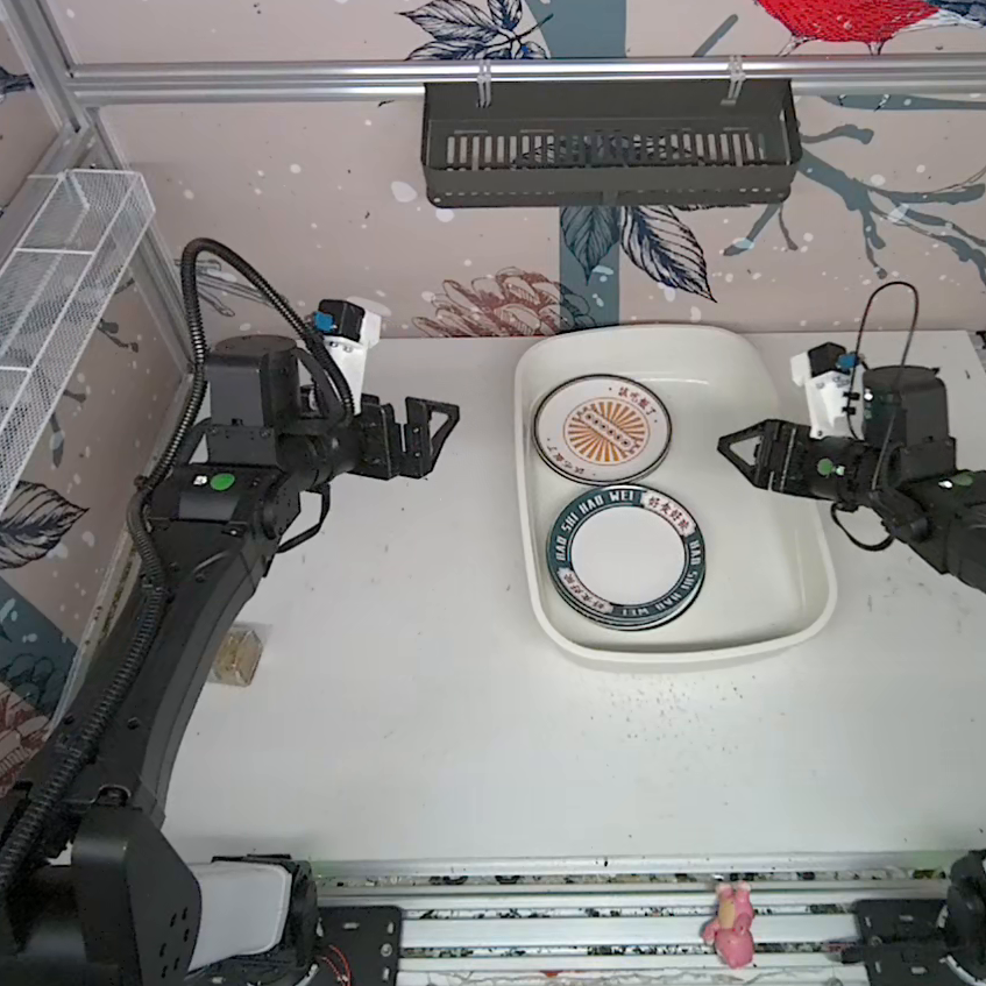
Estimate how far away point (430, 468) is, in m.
0.727
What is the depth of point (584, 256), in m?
1.176
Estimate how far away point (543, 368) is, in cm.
109.6
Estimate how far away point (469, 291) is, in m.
1.215
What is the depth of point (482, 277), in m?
1.196
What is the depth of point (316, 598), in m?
0.994
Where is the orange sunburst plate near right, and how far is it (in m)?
(590, 427), 1.117 m
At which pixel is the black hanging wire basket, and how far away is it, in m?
(551, 158), 1.073 m
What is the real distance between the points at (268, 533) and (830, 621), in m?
0.567
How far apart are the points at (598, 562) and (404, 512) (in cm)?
25.9
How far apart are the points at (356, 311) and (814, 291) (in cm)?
75.4
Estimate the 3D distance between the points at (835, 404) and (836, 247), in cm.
44.5
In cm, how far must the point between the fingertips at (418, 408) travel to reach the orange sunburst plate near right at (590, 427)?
36.2
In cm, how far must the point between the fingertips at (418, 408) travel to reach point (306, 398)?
11.0
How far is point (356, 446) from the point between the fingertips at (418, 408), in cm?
11.4
